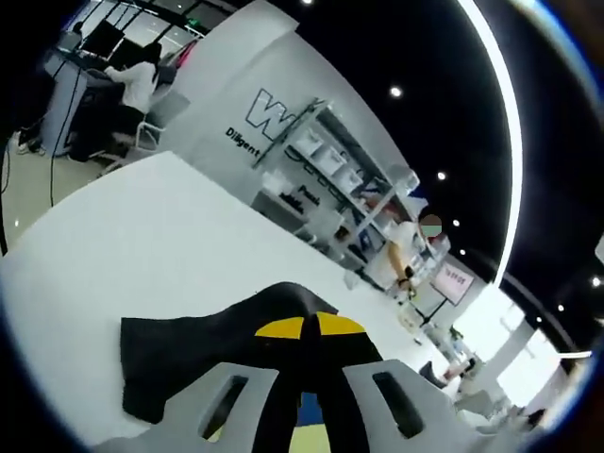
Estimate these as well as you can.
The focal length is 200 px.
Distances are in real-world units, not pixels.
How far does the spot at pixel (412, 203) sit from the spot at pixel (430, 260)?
1.59 m
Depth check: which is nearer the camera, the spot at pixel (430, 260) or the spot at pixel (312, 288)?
the spot at pixel (312, 288)
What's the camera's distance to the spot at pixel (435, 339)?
2.20 m
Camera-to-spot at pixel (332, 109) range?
1.85 m
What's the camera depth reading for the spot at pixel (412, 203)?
3.72 m
